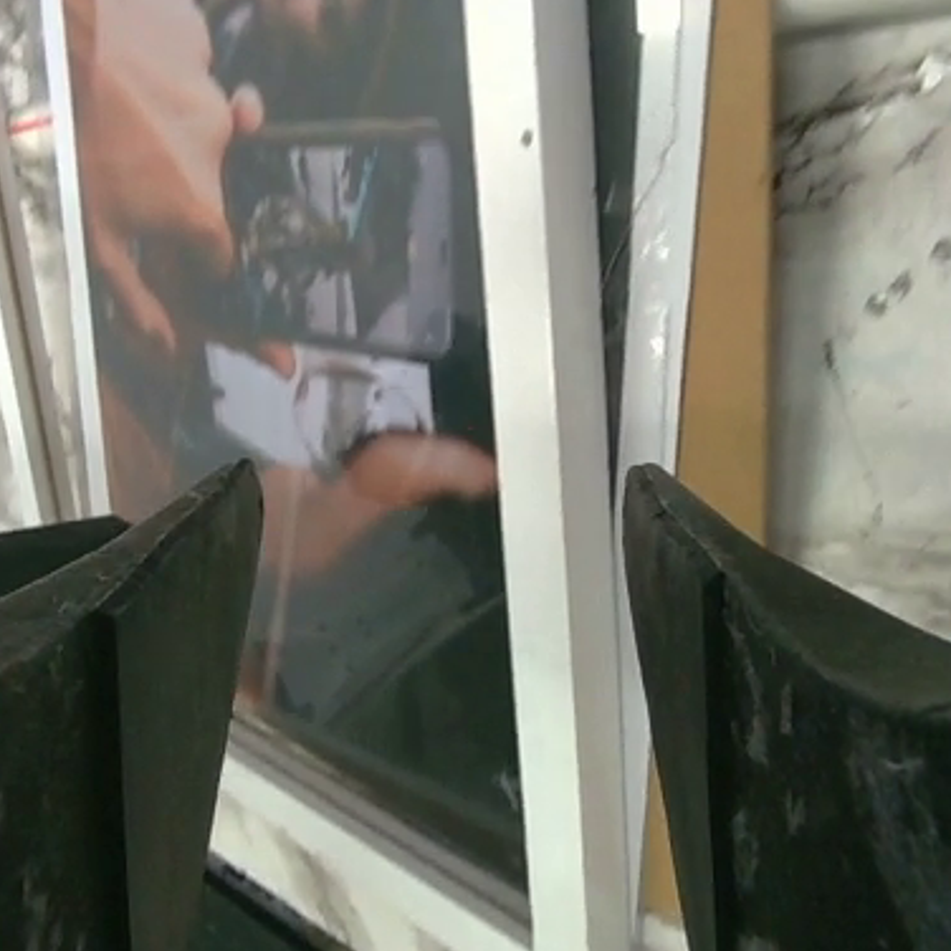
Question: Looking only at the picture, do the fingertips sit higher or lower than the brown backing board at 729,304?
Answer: In the picture, the fingertips appear lower than the brown backing board at 729,304.

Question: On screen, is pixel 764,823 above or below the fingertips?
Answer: Pixel 764,823 appears below the fingertips in the camera image.

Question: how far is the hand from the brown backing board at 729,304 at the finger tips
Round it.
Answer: About 4 in straight-line.

